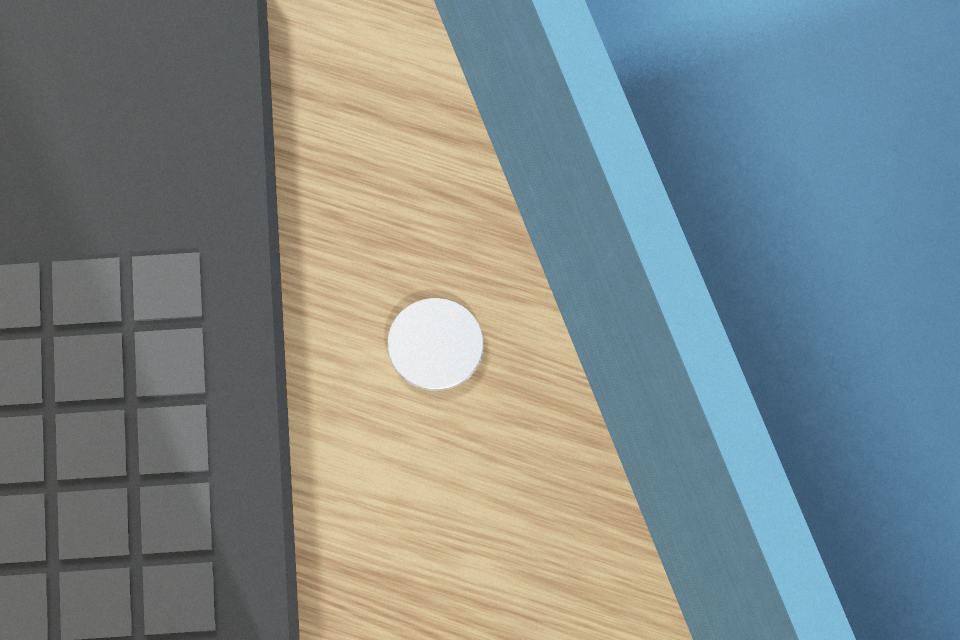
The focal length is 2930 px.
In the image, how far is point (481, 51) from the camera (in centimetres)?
68.7

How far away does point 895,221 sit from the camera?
71.1cm

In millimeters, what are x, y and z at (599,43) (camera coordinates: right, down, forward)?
(24, -56, 598)

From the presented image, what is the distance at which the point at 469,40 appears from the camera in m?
0.699

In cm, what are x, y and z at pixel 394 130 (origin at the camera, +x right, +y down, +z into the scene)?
(-2.1, -4.7, 72.1)

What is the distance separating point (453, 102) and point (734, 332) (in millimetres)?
91

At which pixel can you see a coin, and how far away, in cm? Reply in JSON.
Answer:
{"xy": [435, 344], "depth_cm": 70.1}

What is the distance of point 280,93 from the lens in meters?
0.724

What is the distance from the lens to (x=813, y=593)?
0.560 metres

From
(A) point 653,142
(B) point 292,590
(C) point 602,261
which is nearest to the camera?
(C) point 602,261

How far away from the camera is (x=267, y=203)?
0.702 metres

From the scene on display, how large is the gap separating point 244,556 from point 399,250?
88mm

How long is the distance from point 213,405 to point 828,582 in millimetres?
182

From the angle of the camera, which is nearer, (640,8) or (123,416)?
(123,416)

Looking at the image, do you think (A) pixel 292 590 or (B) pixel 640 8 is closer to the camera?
(A) pixel 292 590

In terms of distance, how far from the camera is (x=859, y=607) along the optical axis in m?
0.679

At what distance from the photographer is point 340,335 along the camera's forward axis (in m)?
0.704

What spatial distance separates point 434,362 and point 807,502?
0.310 feet
